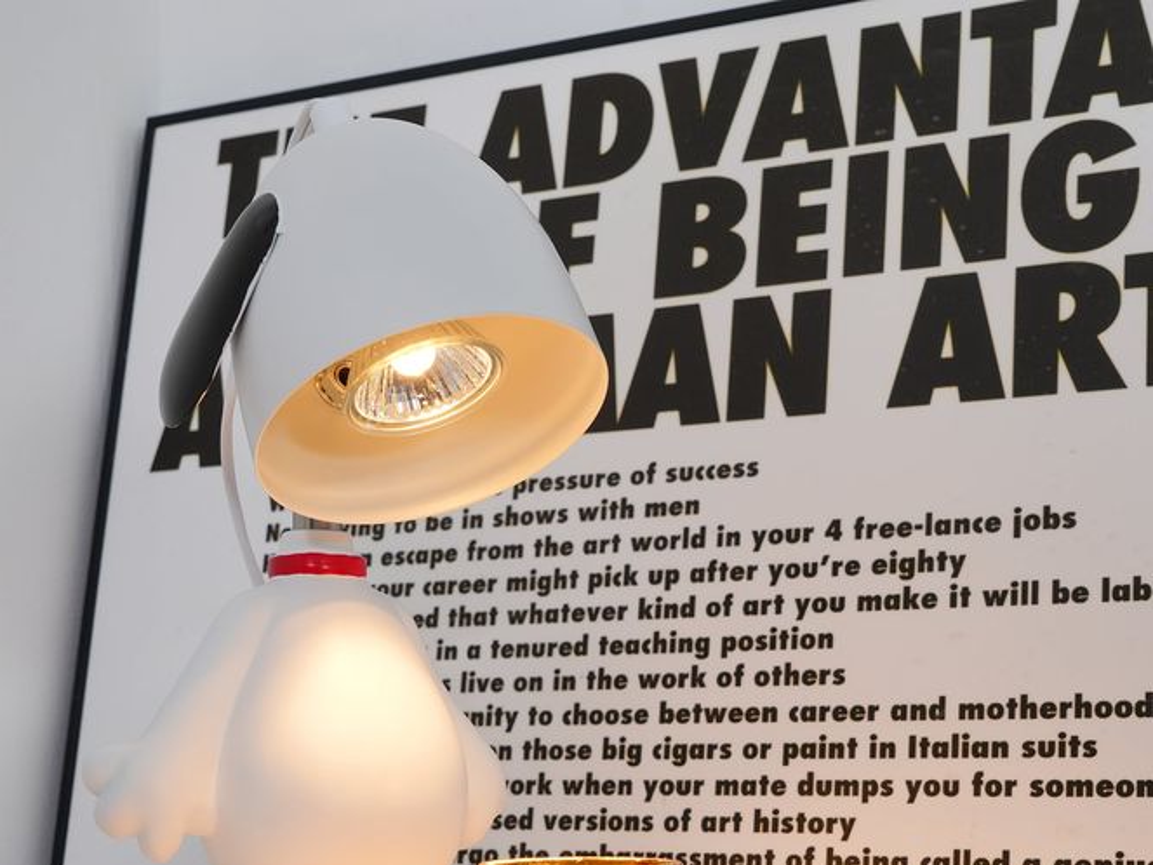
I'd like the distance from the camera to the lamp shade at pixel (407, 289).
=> The distance between the lens and the lamp shade at pixel (407, 289) is 741mm.
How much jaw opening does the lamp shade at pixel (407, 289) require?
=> The lamp shade at pixel (407, 289) has a width of 120mm.
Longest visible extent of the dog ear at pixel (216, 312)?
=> Judging from the image, the dog ear at pixel (216, 312) is about 90mm long.
